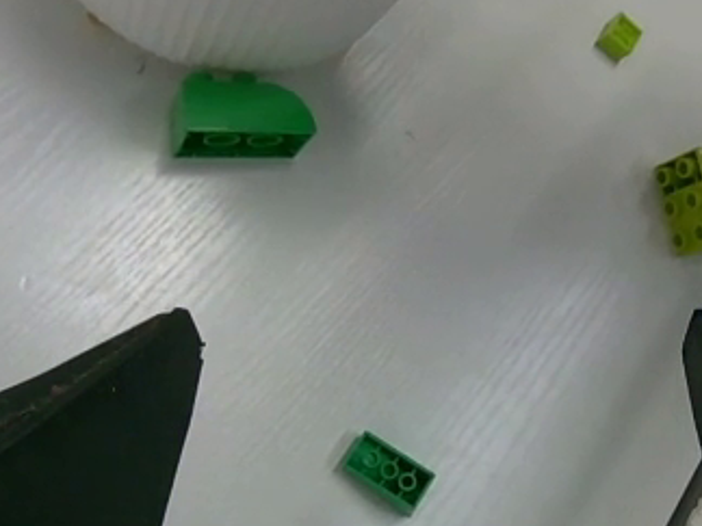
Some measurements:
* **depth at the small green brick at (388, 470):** 31.9 cm
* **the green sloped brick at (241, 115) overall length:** 4.9 cm
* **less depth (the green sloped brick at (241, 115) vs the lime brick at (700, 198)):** the green sloped brick
